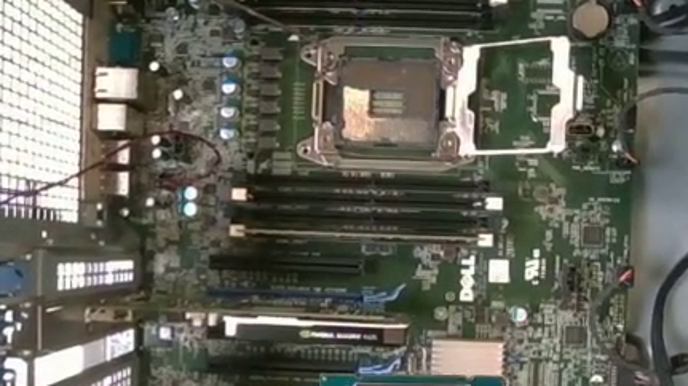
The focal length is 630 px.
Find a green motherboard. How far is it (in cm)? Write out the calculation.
Position in the image: (383, 185)
Opposite edges: (138, 216), (629, 216)
Size in the image = 629 − 138 = 491 px
Real size ≈ 28.8 cm
Distance from the camera = focal length × real size ÷ size in the image = 630 × 28.8 ÷ 491 = 37.0 cm
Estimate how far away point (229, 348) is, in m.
0.375
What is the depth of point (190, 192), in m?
0.363
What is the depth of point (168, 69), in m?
0.369
